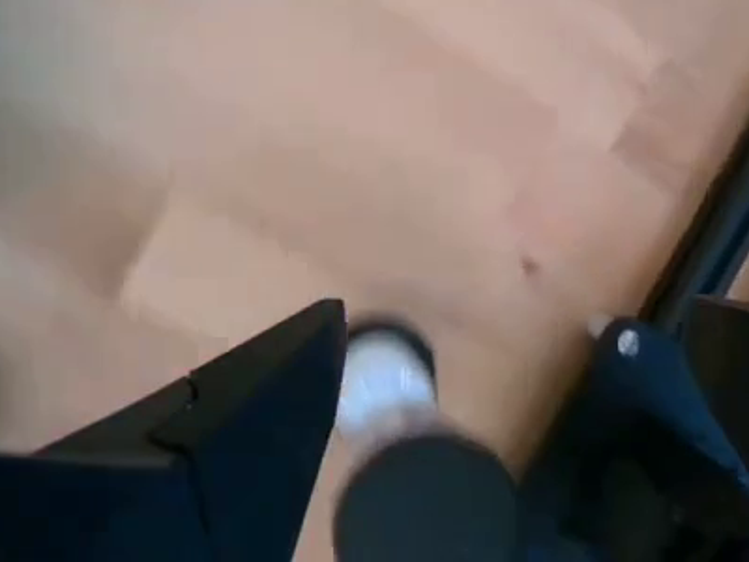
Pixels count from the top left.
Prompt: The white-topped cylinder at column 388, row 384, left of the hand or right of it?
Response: Left

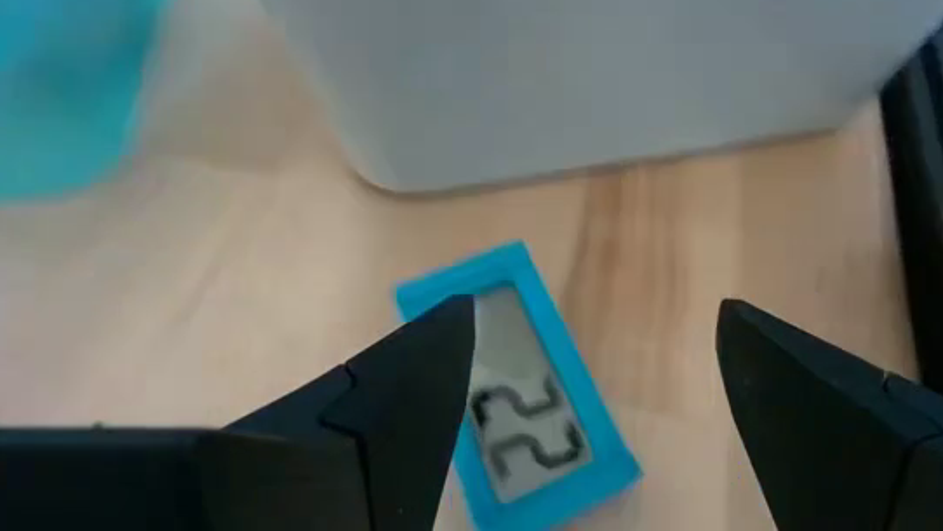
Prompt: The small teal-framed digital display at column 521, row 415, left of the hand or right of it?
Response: Left

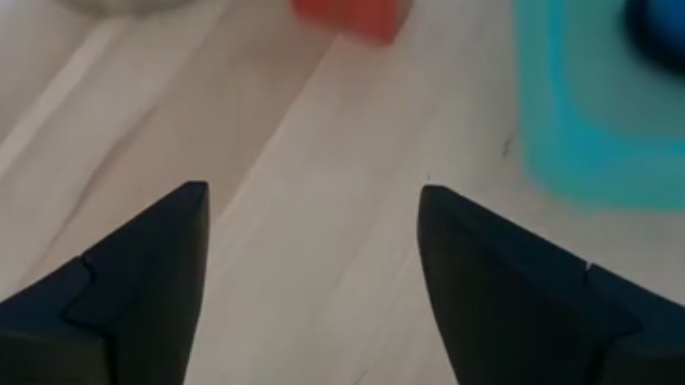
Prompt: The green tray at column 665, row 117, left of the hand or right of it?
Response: Right

